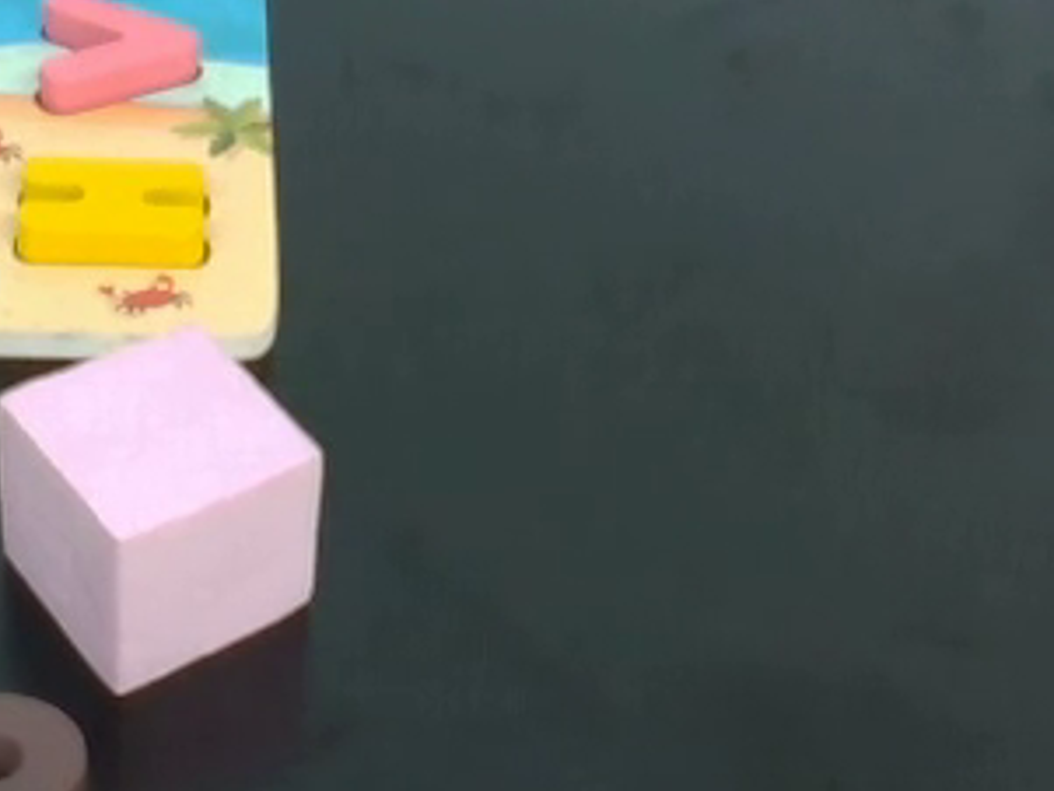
Prompt: Jaw opening for the pink cube at <155, 502>? (in millimeters)
Response: 43 millimeters

Prompt: Of the two, the board at <190, 82> and the pink cube at <155, 502>, which is closest to the camera?
Response: the pink cube

Prompt: Can you tell how far the black table at <849, 187> is from the camera? (in millimeters)
Response: 371 millimeters

